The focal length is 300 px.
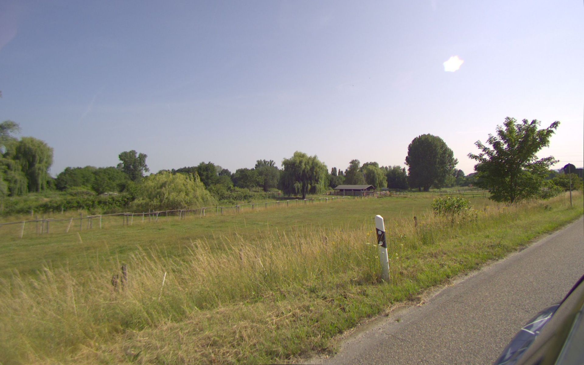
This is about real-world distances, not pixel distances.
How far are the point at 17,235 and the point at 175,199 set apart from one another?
771 inches

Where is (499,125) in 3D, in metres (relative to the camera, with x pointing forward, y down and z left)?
(22.86, -3.88, -15.98)

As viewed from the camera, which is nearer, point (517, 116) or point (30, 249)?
point (30, 249)

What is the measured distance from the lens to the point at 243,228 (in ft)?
88.0

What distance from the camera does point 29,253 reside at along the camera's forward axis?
1715cm

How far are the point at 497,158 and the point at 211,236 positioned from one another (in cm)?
2118

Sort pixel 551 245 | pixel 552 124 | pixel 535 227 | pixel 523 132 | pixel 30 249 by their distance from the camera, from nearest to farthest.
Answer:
pixel 551 245 < pixel 535 227 < pixel 30 249 < pixel 552 124 < pixel 523 132

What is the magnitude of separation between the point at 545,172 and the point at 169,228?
29.9m

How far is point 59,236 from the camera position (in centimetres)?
2369

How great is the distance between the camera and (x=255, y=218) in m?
34.4

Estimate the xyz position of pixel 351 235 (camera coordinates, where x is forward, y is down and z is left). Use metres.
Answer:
(18.34, 3.30, -3.86)

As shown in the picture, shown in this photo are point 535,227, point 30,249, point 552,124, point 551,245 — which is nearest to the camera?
point 551,245

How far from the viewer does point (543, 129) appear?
20.2 metres

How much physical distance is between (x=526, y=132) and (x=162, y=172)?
44.2 metres

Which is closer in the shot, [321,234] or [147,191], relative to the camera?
[321,234]

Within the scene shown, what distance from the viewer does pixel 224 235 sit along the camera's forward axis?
2130 centimetres

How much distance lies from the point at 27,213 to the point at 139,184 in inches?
592

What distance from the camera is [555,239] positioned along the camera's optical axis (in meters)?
8.13

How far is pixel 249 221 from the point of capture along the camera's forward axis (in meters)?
31.9

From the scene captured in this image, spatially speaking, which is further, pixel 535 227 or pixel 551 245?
pixel 535 227

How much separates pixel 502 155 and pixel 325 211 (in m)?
23.1

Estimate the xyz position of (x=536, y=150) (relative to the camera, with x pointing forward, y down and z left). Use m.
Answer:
(21.29, -1.95, -17.51)

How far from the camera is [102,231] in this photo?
84.6 ft
